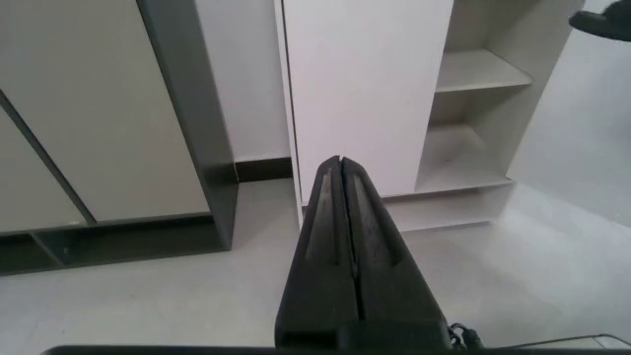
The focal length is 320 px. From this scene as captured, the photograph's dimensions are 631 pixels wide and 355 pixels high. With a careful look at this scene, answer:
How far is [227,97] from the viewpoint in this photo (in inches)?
30.20

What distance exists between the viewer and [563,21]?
0.520 meters

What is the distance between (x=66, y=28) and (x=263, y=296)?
0.542m

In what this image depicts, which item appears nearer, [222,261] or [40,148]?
[40,148]

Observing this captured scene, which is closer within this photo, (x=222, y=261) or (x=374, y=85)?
(x=374, y=85)

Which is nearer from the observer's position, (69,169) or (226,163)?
(69,169)

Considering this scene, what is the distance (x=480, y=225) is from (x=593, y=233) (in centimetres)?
25.2

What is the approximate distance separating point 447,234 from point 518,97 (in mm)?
332

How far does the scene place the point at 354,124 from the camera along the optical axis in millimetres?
546

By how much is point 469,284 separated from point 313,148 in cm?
43.1

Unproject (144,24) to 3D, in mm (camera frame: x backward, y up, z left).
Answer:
(-423, 212, 229)

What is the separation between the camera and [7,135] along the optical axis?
491 millimetres

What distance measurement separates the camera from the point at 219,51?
701mm

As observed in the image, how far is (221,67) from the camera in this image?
721 millimetres

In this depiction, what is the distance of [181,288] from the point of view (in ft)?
2.197

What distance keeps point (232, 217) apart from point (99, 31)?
1.539ft

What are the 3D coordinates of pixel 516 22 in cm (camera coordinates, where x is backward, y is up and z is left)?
(-62.8, 31.8, -39.6)

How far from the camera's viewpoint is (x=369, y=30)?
1.477 feet

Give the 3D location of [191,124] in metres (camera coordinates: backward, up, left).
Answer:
(-0.545, 0.099, 0.212)

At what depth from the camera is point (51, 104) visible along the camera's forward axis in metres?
0.471

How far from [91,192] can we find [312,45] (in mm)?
474
